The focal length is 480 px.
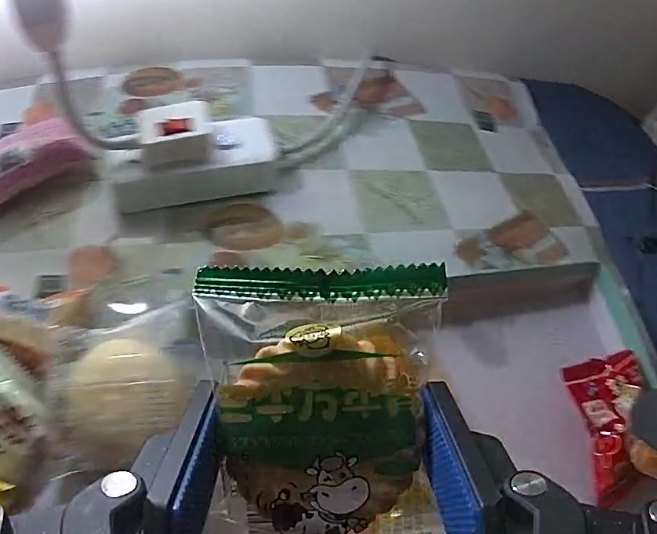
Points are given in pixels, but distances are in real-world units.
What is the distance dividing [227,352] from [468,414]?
198 millimetres

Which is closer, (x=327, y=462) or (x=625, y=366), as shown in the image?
(x=327, y=462)

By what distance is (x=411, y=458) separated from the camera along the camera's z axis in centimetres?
10.4

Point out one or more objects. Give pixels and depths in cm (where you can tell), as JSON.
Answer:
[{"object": "clear biscuit packet", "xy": [321, 407]}, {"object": "pink packet", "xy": [23, 172], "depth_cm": 28.1}, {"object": "checked tablecloth", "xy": [399, 172], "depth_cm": 37.1}, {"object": "white power strip", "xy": [203, 172], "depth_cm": 30.4}]

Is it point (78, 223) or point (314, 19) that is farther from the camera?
point (314, 19)

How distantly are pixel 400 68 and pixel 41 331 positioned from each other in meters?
0.382

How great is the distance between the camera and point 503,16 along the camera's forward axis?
425mm

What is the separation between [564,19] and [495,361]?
394 mm

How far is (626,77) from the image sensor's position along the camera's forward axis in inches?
20.00

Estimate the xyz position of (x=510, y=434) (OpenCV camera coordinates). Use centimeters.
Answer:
(11.0, 10.1, 26.4)

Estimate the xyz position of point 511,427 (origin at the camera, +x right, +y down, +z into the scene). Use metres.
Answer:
(0.112, 0.097, 0.266)

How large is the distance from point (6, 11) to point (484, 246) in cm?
45.4

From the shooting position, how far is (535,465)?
0.834 feet

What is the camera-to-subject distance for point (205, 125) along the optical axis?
0.289m

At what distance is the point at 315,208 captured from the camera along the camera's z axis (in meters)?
0.336

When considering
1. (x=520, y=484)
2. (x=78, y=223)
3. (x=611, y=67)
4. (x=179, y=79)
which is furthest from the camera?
(x=611, y=67)

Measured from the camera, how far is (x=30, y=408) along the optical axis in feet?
0.668

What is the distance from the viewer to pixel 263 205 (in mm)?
331
